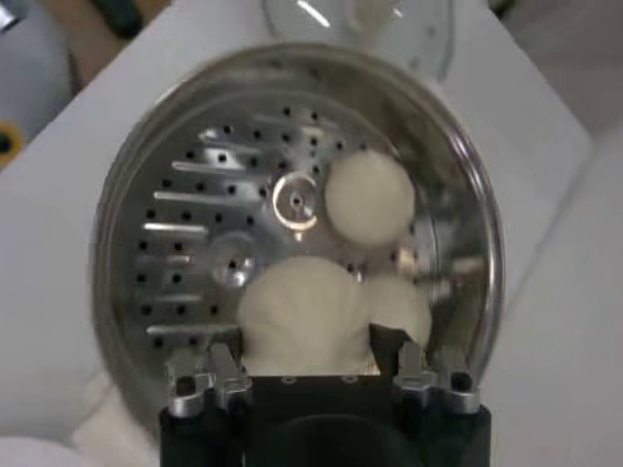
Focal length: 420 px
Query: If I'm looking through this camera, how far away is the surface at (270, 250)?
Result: It's 33.5 cm away.
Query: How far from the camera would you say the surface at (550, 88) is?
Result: Approximately 69.3 cm.
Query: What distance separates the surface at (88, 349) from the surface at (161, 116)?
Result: Just about 28.3 cm.
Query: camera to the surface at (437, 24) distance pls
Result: Its depth is about 60.8 cm.
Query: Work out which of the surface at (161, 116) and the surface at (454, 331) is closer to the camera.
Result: The closer one is the surface at (161, 116).
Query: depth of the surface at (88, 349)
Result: The surface at (88, 349) sits about 40.7 cm away.
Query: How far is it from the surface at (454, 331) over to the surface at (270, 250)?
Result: About 16.3 cm apart.
